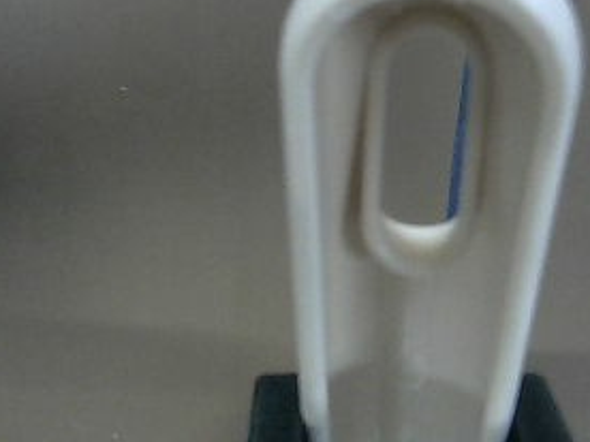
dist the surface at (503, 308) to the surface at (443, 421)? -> Between the surface at (503, 308) and the surface at (443, 421), the distance is 1.0 inches.
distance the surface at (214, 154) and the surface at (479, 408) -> The surface at (214, 154) and the surface at (479, 408) sit about 6.9 inches from each other.
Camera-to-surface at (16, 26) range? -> Measured from the camera, the surface at (16, 26) is 11.7 inches away.
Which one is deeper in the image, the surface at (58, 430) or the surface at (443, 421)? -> When the surface at (443, 421) and the surface at (58, 430) are compared by camera distance, the farther is the surface at (58, 430).
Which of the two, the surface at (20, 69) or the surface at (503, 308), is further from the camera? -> Out of the surface at (20, 69) and the surface at (503, 308), the one further from the camera is the surface at (20, 69).
